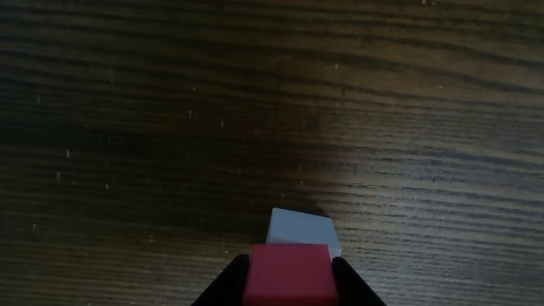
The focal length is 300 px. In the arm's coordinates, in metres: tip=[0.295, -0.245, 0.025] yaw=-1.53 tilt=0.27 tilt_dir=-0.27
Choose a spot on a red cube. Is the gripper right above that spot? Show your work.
Red cube: pixel (286, 286)
Spot straight below the gripper: (287, 275)
Error right in the picture ≈ -0.001 m
Error up in the picture ≈ 0.008 m (measured in the arm's xy plane; from this camera angle, the point appears below the landing spot)
Picture right, in the arm's axes = (cos(yaw), sin(yaw)) = (cos(-1.53), sin(-1.53)) = (0.041, -0.999)
Picture up, in the arm's axes = (-sin(yaw), cos(yaw)) = (0.999, 0.041)
Move = error right × picture right + error up × picture up = -0.001 × (0.041, -0.999) + 0.008 × (0.999, 0.041) = (0.008, 0.001) m
Target = tip + move = (0.295, -0.245) + (0.008, 0.001) = (0.303, -0.244) m
Distance to move = √(0.008² + 0.001²) = 0.008 m
Lined up (within 0.02 m)? 0.008 < 0.02, so yes
